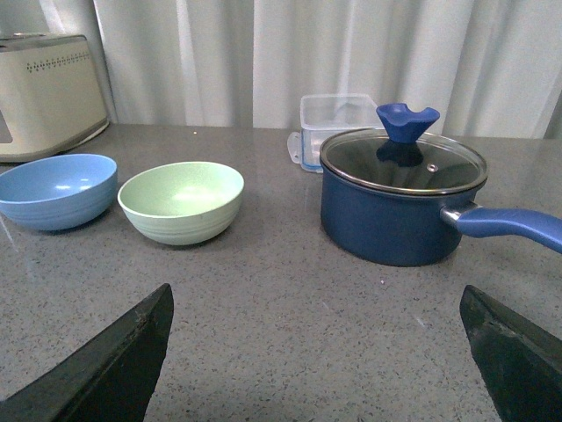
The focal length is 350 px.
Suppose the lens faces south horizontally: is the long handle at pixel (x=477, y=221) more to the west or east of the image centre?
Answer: west
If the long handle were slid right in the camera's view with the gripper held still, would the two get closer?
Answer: no
